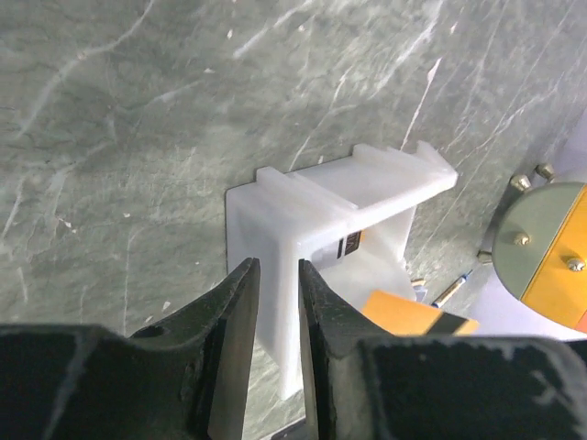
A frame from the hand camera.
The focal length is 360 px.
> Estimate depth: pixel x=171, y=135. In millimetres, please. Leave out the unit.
180
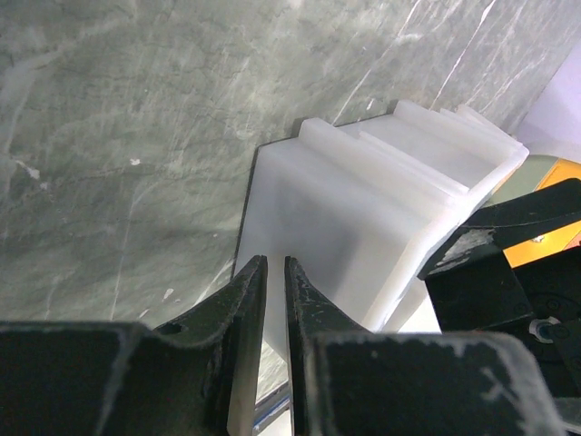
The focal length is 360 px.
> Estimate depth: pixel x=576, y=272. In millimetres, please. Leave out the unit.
196
